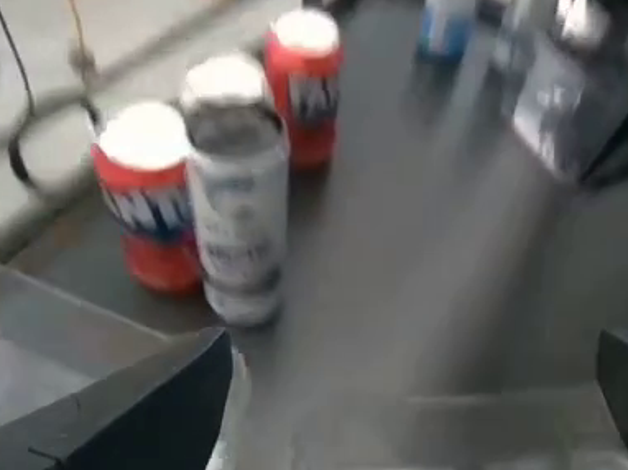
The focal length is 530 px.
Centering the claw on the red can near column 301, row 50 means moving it 69mm left and 68mm up.
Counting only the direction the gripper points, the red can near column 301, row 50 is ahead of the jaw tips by 353mm.
